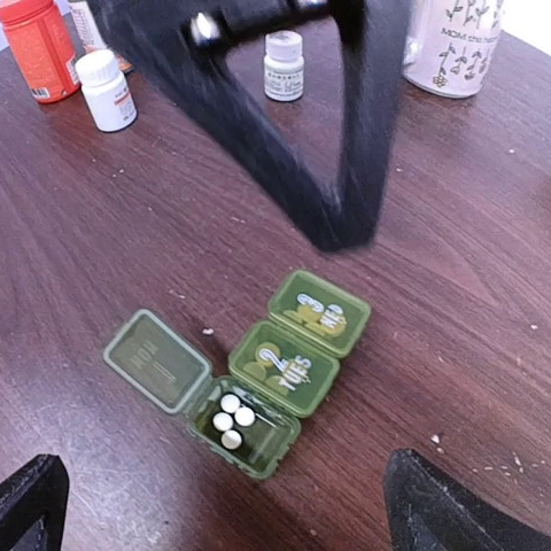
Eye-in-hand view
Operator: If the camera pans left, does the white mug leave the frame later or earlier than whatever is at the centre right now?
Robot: Earlier.
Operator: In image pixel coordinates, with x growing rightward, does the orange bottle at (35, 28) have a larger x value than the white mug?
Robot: No.
